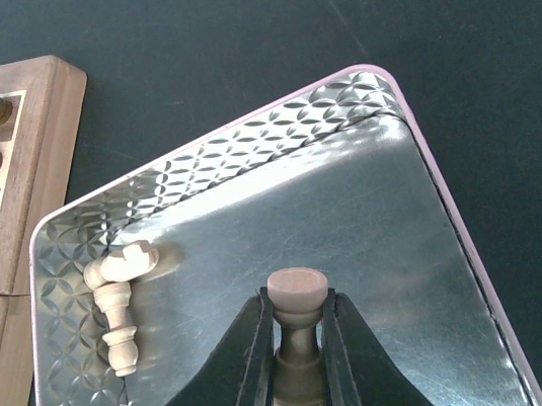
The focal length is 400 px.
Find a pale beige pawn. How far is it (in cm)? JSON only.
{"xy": [129, 263], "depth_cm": 18.5}
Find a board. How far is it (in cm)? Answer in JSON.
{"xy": [7, 203], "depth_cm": 22.1}
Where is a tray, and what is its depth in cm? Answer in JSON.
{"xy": [324, 180], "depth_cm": 17.6}
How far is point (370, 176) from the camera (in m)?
0.168
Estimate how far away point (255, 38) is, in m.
0.211
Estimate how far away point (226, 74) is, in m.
0.213
